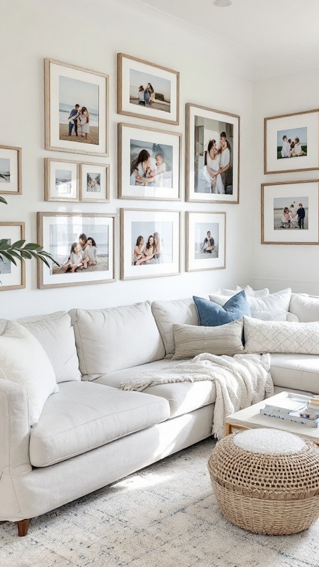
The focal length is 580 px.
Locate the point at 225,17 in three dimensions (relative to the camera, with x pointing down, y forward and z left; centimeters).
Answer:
(-197, 430, -49)

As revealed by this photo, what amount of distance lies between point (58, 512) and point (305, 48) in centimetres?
414

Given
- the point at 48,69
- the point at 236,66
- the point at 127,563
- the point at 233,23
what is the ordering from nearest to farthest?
the point at 127,563
the point at 48,69
the point at 233,23
the point at 236,66

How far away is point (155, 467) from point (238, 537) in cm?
85

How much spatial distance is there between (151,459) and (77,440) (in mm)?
638

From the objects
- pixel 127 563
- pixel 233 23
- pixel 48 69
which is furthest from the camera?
pixel 233 23

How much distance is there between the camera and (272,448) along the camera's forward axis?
98.4 inches

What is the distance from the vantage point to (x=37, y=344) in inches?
120

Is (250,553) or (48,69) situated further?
(48,69)

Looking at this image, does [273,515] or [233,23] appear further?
[233,23]

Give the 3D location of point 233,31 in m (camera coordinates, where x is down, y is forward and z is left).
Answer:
(-2.00, 4.60, -0.59)

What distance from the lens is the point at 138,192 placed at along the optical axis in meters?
4.33

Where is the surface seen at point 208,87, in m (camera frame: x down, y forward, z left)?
(-1.68, 4.96, -0.42)

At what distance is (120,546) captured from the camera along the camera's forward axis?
2.40 meters

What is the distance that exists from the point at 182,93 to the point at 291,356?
2257 mm

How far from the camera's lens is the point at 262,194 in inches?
215

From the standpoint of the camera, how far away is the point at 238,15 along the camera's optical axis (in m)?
4.25

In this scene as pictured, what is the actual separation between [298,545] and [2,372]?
1.50m

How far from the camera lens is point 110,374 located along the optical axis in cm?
363

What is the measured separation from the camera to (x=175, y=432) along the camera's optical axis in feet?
10.7

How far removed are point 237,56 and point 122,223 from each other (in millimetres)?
2085

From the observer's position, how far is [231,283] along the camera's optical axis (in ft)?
17.8

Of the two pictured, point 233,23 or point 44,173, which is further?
point 233,23
